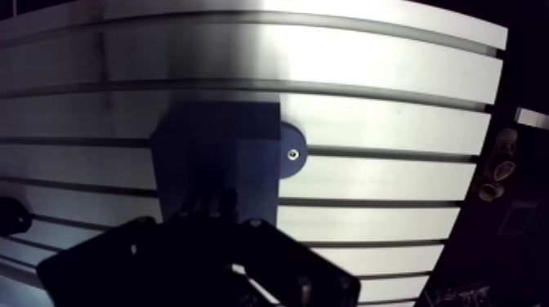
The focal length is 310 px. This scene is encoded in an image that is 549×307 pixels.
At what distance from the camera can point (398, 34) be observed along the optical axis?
8.14 inches

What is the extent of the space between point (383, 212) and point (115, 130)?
0.25m

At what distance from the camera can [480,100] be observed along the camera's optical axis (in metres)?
0.22

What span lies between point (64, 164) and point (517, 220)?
2.20 metres

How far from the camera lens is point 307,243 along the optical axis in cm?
29.6

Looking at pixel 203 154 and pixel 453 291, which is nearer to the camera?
pixel 203 154

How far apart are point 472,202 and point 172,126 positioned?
5.610 ft

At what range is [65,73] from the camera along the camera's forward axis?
215 millimetres

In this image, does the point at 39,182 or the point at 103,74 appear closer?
the point at 103,74

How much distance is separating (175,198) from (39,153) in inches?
7.51

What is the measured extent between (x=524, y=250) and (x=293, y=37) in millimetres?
2410

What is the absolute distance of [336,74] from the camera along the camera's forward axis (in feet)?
0.71

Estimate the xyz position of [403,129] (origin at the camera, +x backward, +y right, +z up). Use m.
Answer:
(-0.235, 0.107, 0.026)

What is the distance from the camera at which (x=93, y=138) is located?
25.1cm

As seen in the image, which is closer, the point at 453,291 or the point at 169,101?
the point at 169,101

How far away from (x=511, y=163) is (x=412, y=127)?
53.10 inches

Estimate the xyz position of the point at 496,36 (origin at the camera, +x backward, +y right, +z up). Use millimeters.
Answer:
(-193, 186, 104)

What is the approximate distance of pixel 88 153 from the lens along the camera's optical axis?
9.89 inches

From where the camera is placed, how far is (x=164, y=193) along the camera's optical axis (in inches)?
7.18

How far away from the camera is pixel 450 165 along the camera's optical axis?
0.821 ft

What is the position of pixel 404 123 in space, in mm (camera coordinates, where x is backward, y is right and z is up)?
(-233, 107, 31)

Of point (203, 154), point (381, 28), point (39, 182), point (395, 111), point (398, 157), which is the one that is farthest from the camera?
point (39, 182)

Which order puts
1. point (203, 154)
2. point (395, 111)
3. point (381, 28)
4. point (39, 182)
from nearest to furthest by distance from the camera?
point (203, 154) → point (381, 28) → point (395, 111) → point (39, 182)
